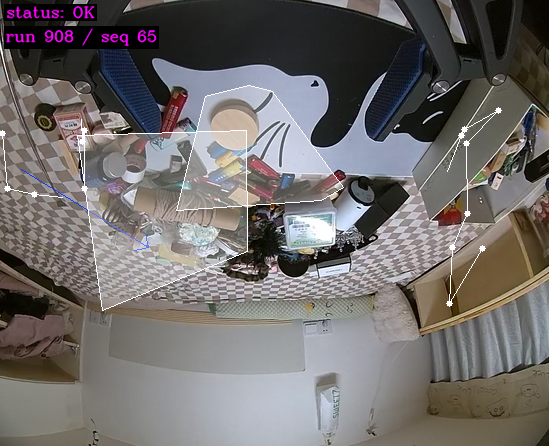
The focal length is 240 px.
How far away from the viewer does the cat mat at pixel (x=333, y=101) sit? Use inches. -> 12
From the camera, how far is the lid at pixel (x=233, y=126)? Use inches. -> 12
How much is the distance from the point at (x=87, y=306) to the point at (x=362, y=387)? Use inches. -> 71
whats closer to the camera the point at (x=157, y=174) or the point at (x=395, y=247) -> point at (x=157, y=174)
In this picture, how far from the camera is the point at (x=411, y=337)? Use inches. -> 40
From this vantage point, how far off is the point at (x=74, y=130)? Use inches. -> 10
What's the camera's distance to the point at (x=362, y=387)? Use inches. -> 44
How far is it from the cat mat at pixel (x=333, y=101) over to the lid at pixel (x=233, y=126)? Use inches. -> 6
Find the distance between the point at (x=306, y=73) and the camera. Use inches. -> 10
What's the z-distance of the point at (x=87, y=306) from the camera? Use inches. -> 46
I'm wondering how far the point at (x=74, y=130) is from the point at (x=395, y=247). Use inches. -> 37
